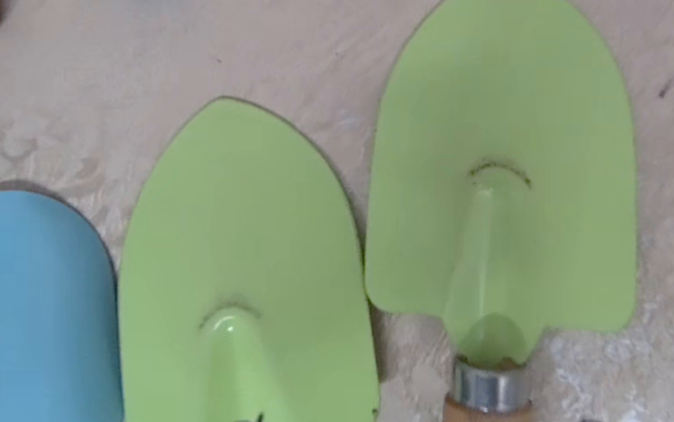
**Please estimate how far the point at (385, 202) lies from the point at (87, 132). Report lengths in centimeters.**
About 10.1 cm, straight-line.

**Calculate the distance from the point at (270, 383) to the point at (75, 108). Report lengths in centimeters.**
Straight line: 10.5 cm.

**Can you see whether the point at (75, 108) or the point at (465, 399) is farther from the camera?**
The point at (75, 108) is the farther one.

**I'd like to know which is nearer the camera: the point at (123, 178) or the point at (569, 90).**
Closer: the point at (569, 90)

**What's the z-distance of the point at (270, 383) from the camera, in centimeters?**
Roughly 16.4 cm.

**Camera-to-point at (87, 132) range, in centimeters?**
I'd estimate 19.8 cm.

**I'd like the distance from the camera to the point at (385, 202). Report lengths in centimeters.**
It's 16.8 cm away.

